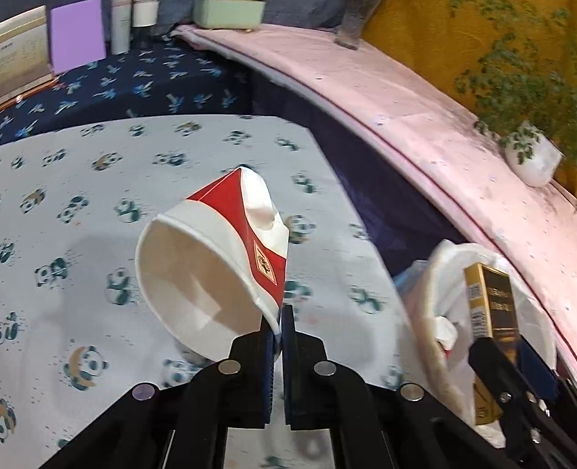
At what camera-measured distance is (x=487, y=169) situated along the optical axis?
1.491 ft

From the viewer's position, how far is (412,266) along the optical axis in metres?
0.381

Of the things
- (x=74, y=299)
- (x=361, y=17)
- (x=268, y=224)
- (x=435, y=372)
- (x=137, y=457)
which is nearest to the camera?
(x=137, y=457)

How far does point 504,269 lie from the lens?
0.295m

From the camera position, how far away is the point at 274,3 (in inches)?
30.25

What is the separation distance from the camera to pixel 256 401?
0.067 metres

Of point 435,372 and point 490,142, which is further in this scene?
point 490,142

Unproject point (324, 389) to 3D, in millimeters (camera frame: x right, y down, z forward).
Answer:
(11, 45, 72)

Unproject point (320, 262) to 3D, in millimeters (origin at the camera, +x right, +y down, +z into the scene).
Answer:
(29, 25, 248)

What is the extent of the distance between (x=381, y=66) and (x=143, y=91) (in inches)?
28.46

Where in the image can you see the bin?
(445, 272)

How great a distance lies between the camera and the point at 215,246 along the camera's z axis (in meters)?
0.093

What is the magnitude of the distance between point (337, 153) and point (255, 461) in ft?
2.004

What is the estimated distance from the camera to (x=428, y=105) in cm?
59.3

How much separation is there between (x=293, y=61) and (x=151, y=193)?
1.345 ft

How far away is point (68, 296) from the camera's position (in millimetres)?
167

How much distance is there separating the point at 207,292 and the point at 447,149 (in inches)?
19.11

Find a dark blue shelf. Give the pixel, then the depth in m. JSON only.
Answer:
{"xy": [118, 86], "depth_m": 0.456}

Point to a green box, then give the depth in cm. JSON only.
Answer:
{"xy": [227, 11], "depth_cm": 58.9}

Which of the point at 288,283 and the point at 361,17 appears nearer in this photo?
the point at 288,283

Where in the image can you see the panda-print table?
(27, 227)
